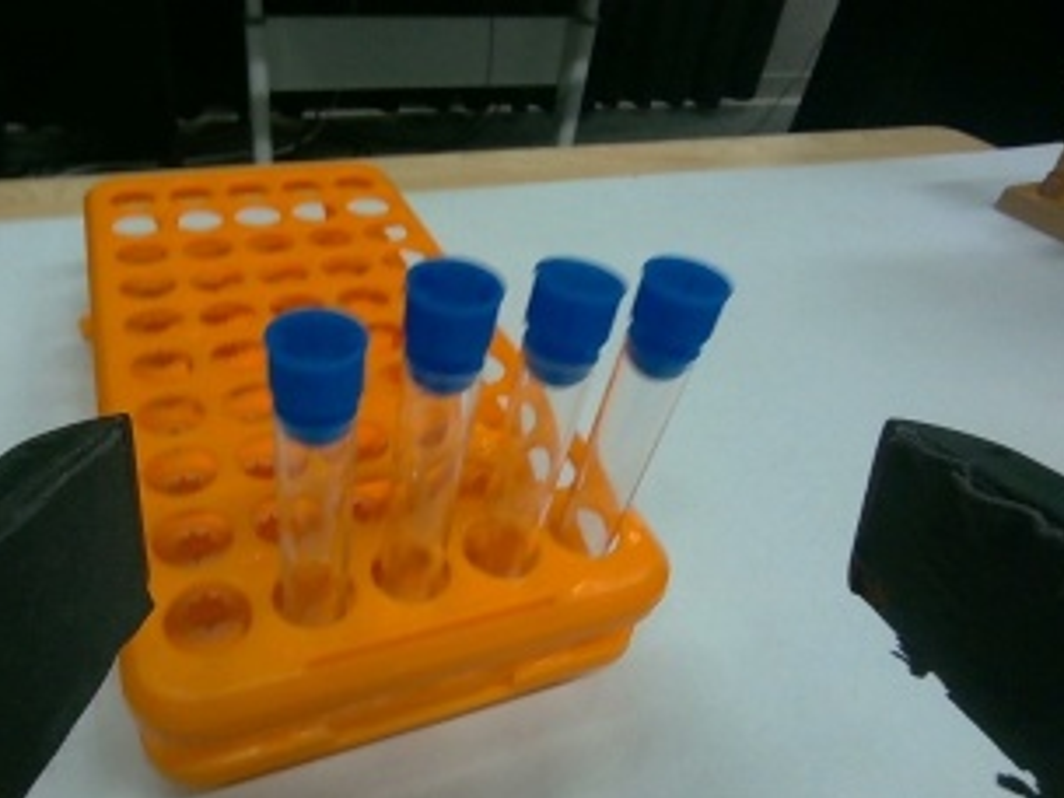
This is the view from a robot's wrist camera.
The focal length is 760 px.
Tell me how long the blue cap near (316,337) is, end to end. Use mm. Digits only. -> 22
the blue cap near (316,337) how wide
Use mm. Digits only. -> 14
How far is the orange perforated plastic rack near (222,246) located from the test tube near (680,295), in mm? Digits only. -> 193
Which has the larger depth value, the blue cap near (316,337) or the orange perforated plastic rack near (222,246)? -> orange perforated plastic rack
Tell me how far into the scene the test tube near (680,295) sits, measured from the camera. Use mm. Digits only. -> 135
